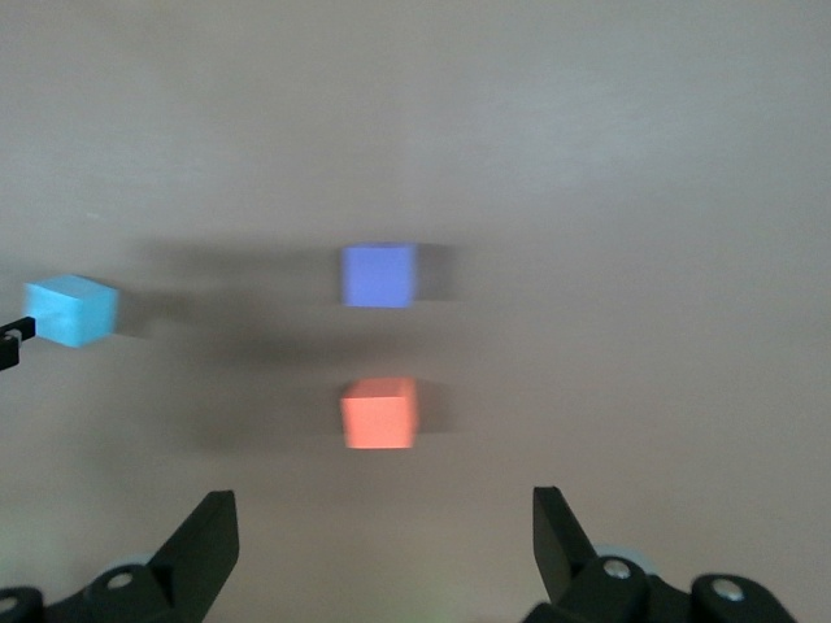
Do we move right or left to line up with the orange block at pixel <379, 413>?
left
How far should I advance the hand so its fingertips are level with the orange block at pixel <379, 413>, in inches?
14.4 in
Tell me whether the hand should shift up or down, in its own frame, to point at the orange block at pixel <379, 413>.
down
